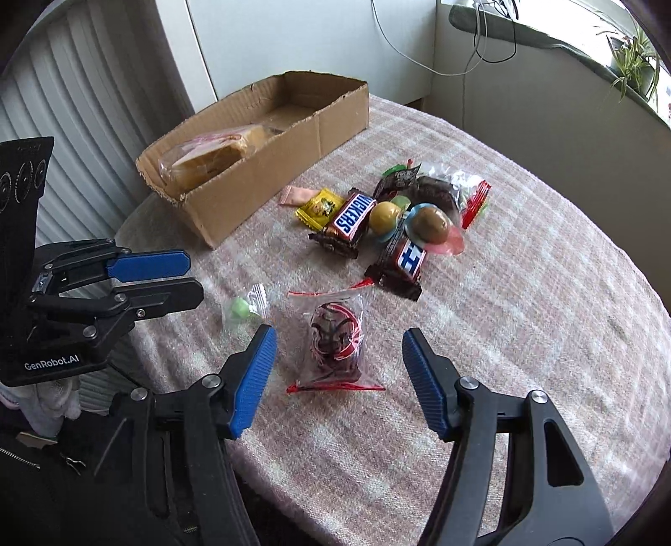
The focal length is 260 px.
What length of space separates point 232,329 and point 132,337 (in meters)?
0.109

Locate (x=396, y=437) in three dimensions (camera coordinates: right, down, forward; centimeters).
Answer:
(3.6, 10.4, 12.8)

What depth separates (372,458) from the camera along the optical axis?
0.122m

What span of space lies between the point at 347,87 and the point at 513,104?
498 mm

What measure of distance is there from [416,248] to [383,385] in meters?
0.095

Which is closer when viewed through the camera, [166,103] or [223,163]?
[223,163]

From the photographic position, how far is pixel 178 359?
0.160 metres

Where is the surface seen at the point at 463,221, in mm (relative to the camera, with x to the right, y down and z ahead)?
(108, -37, 200)

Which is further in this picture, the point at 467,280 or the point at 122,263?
the point at 467,280

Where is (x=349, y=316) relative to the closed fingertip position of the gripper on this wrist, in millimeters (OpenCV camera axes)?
(5, -8, 12)

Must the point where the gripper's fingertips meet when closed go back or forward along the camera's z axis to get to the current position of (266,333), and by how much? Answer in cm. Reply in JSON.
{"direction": "back", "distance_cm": 2.0}

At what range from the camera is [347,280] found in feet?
0.612

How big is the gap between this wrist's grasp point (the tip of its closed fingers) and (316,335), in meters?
0.015

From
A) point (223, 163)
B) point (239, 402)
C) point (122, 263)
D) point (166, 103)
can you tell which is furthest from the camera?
point (166, 103)

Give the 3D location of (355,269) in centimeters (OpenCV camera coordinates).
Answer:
(1.3, 0.3, 19.1)

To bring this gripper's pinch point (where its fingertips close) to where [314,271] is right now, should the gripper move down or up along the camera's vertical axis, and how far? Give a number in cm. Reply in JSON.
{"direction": "up", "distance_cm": 3.2}

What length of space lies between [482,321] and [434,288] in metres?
0.044

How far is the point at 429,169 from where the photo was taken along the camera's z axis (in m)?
0.203

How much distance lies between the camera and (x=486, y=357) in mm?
147

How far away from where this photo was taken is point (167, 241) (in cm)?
22.5

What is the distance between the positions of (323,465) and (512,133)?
0.766 metres

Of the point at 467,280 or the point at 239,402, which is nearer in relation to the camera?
the point at 239,402

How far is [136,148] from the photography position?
32.3cm

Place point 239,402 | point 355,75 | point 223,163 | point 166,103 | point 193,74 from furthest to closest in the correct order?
point 355,75, point 166,103, point 193,74, point 223,163, point 239,402

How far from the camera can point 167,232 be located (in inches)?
9.15

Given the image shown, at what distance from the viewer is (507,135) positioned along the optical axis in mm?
517

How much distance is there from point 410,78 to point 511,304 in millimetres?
640
